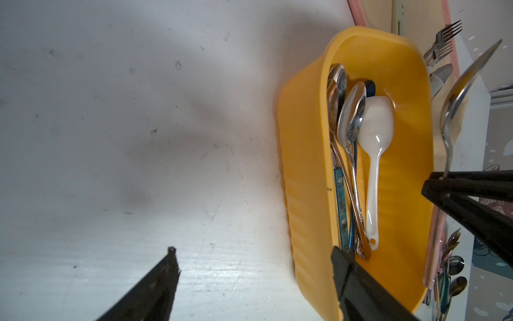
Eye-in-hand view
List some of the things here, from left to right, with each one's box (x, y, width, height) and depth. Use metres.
yellow plastic container: [278, 26, 155, 294], 0.181 m
white plastic spoon: [357, 96, 37, 155], 0.206 m
metal fork: [423, 20, 39, 49], 0.334 m

